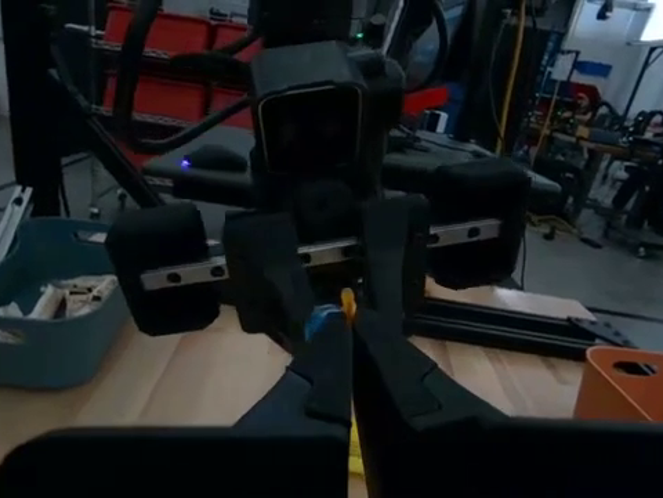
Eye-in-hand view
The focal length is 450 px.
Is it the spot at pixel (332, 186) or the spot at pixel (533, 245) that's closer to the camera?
spot at pixel (332, 186)
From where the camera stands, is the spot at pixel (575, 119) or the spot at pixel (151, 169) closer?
spot at pixel (151, 169)
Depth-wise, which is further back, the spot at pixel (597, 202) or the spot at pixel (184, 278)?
spot at pixel (597, 202)
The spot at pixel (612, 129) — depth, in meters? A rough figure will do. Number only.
4.4
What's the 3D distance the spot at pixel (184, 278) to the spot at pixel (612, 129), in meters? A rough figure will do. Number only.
5.2
